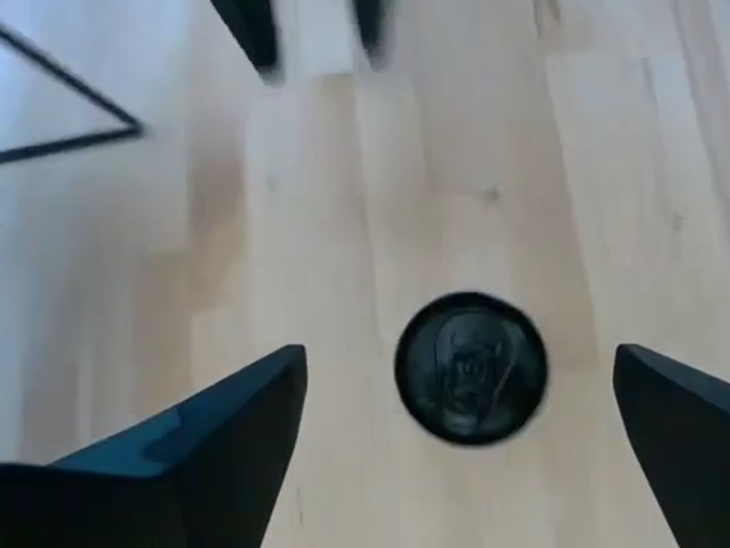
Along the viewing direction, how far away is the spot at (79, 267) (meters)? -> 0.393 m
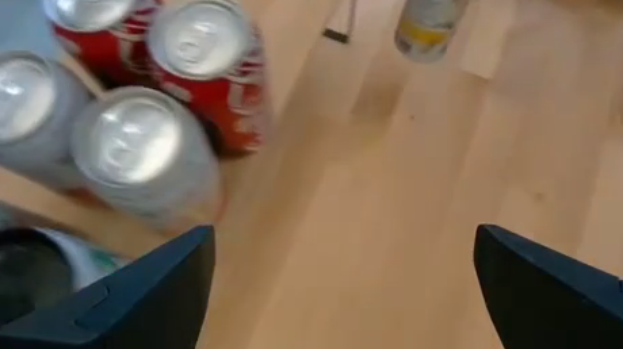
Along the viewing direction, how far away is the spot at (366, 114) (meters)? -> 0.511 m
